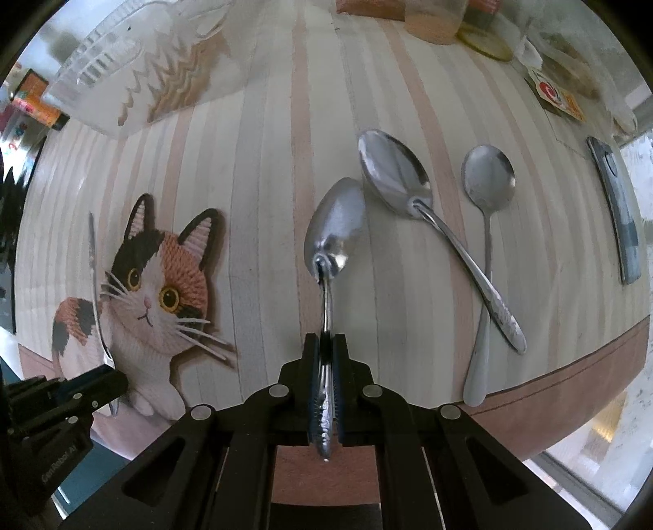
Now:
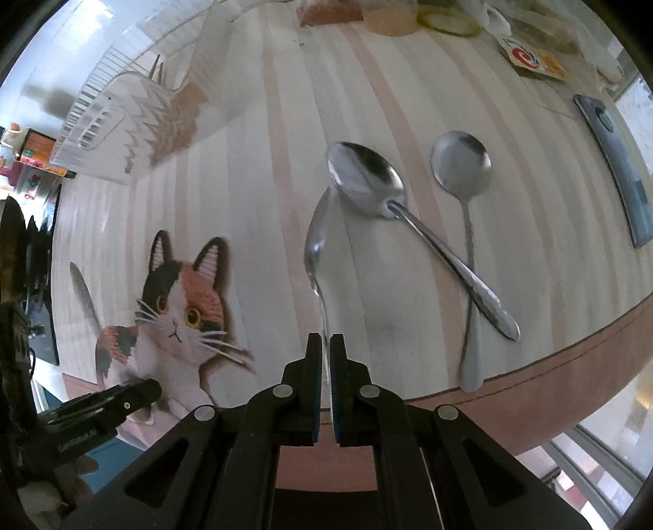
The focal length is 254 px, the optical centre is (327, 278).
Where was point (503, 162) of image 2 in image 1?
[522, 184]
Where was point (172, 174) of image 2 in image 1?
[169, 133]
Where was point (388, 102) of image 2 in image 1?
[422, 102]
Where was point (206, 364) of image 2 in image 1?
[180, 356]
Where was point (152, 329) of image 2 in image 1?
[119, 307]
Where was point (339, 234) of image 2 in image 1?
[359, 225]
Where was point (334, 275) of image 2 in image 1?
[348, 269]
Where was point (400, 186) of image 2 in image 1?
[429, 188]
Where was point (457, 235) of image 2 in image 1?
[477, 246]
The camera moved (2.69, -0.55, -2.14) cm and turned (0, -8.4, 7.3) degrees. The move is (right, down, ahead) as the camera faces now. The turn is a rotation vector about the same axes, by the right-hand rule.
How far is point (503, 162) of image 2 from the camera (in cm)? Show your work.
Match in image 1: (522, 184)
Lens distortion: too large to triangulate
Estimated depth ≈ 13.6 cm
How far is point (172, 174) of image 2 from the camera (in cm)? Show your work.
Match in image 1: (169, 133)
Lens distortion: too large to triangulate
Estimated depth ≈ 19.5 cm
